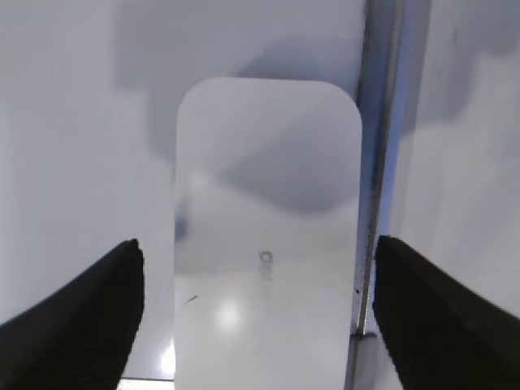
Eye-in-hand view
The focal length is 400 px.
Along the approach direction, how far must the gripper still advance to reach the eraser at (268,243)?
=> Estimated 1.6 centimeters.
